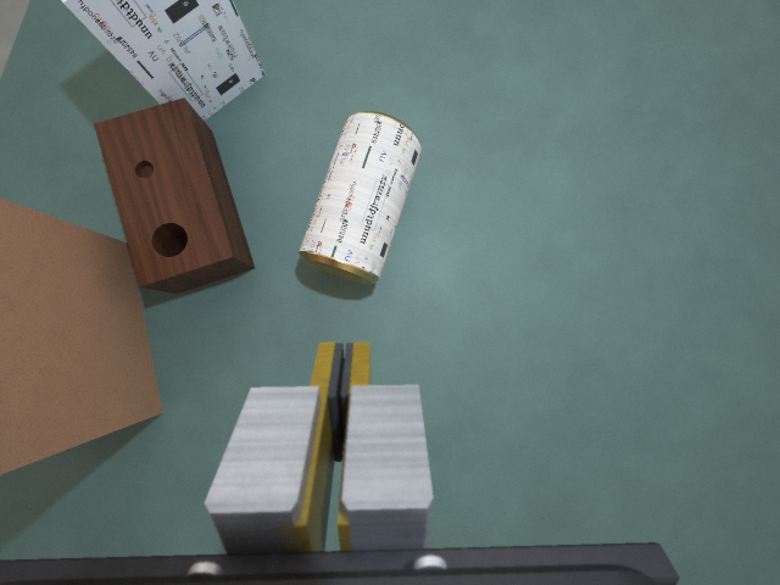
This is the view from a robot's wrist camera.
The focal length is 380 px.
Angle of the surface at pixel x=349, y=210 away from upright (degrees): 87
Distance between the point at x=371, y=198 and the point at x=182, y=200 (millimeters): 142
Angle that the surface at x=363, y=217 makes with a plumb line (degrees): 72
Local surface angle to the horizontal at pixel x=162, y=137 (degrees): 0
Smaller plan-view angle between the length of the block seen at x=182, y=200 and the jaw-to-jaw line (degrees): 72
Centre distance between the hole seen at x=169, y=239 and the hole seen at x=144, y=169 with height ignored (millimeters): 58
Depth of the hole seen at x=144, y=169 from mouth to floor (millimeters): 7
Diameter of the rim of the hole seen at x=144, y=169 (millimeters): 14
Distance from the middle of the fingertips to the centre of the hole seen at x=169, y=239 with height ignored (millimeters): 166
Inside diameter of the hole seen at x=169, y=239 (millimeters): 26
